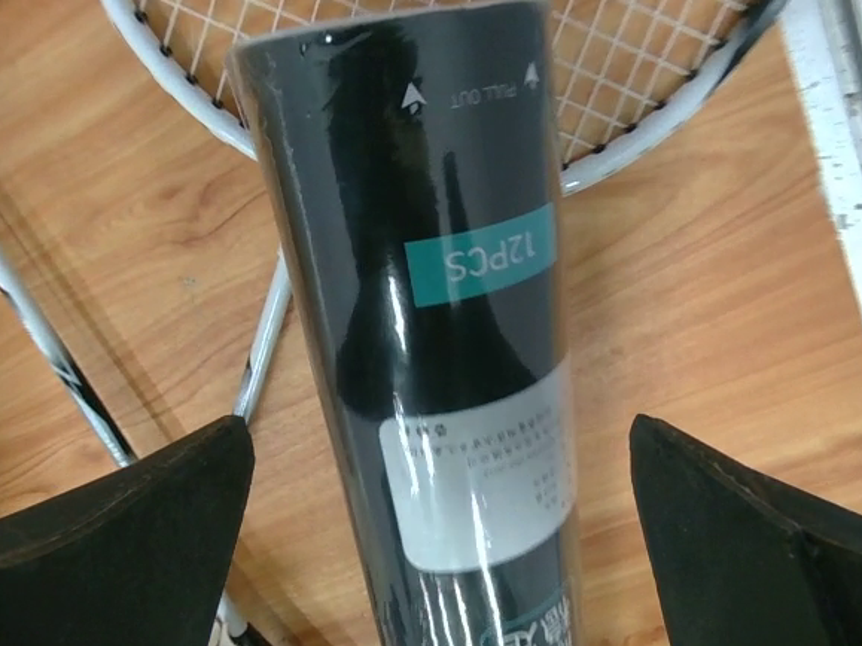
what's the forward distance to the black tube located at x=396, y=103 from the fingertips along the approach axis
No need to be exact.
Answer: I'd say 1 inch.
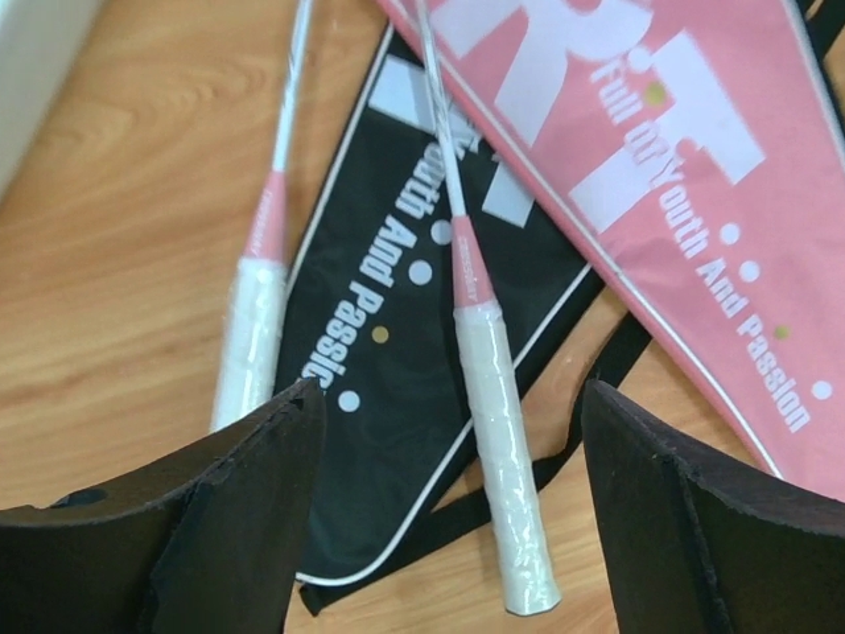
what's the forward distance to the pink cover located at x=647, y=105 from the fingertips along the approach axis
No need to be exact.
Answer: I'd say 8 inches.
